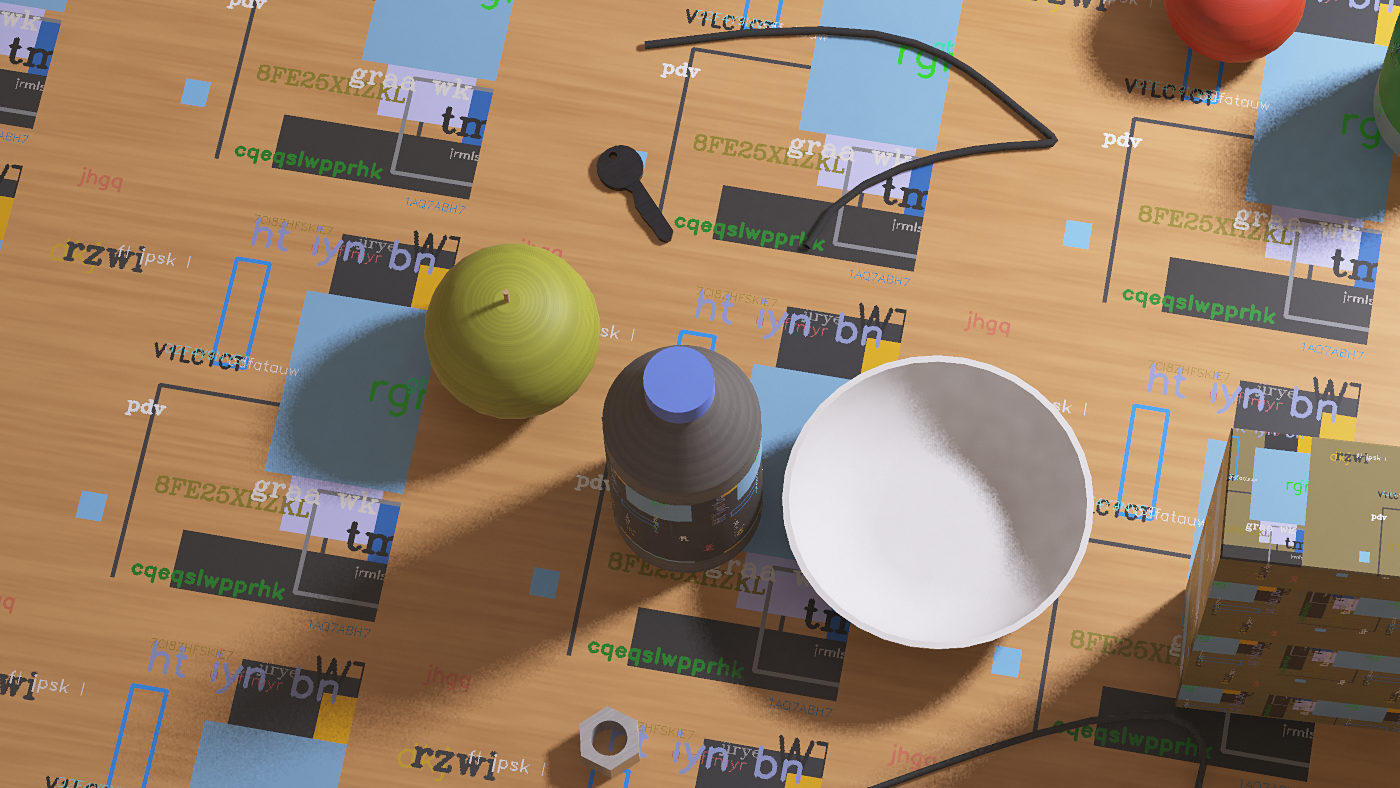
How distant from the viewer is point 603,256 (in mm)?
1911

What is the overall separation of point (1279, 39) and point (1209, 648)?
0.322 m

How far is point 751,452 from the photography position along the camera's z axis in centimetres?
176.0

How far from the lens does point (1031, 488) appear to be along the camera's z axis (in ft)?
6.085

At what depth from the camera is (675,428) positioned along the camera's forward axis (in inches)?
68.33

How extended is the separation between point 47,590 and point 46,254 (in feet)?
0.545

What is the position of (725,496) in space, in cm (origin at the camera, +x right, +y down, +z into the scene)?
(1.1, 4.4, 177.4)

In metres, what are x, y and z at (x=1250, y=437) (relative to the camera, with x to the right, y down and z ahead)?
(0.222, 0.018, 1.652)

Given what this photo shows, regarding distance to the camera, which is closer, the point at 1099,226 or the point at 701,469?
the point at 701,469

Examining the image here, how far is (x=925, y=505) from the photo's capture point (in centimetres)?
185.9

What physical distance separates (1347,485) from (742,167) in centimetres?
39.8

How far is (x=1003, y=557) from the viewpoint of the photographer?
1.849 metres

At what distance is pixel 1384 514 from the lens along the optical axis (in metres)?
1.639

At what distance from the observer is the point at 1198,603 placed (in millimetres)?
1741

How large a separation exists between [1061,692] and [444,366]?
31.3 centimetres

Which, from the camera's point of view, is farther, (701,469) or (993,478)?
(993,478)
